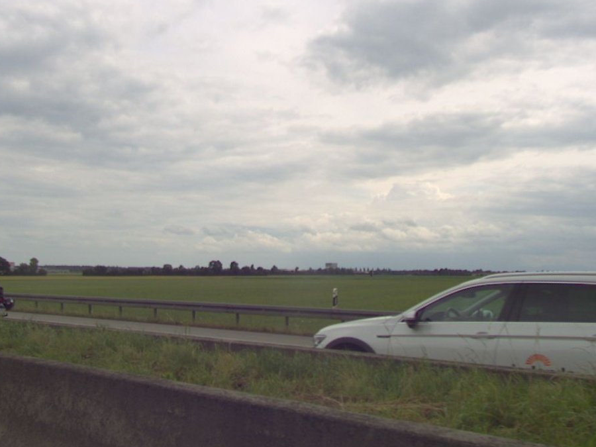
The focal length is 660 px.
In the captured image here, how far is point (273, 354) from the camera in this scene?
13.6 metres

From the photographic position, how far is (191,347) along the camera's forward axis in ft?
47.1

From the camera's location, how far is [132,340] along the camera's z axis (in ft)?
52.1

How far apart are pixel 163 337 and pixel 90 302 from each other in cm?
921

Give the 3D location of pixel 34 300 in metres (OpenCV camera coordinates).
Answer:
(-7.82, 2.16, 18.90)

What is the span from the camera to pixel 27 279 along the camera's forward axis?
62.7 feet

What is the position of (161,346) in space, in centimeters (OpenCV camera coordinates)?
(-311, 266, 1465)

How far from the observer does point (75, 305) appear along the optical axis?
25653mm

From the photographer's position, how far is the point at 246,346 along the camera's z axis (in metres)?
15.1

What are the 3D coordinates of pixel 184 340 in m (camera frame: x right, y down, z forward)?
(-2.91, 2.86, 16.58)

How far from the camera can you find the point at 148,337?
56.4 ft

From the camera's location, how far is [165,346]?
48.3 ft

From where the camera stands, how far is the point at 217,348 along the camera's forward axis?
1452cm
